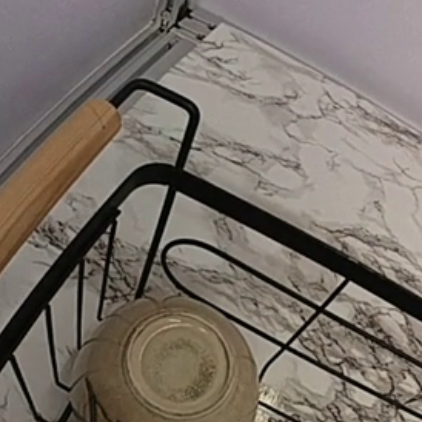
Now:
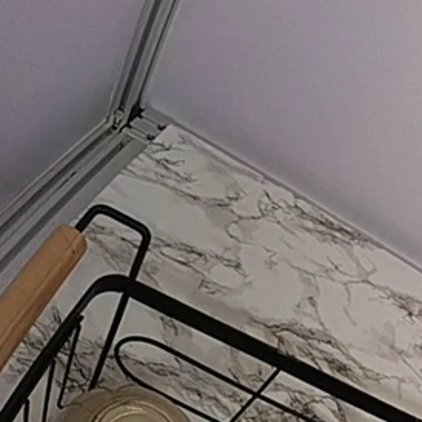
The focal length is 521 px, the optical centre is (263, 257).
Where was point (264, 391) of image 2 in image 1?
[328, 306]
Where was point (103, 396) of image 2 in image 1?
[147, 307]
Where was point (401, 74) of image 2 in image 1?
out of view
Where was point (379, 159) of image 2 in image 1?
out of view
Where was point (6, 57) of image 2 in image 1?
out of view
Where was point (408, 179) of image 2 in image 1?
out of view
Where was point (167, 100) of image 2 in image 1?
out of view
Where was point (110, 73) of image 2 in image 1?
out of view
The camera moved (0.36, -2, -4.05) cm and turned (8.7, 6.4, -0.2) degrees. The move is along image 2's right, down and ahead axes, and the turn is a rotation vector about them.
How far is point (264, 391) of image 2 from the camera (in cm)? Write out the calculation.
In image 1: (328, 306)
Lens distortion: small
With the camera's turn undone = (328, 306) rotated by (-8.7, -6.4, 0.2) degrees = (270, 387)
Disparity in x = 270 - 264 = 6 px, too small to triangulate
Estimated depth ≈ 45.6 cm
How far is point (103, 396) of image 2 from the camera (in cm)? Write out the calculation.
In image 1: (147, 307)
Lens distortion: too large to triangulate
Estimated depth ≈ 30.6 cm
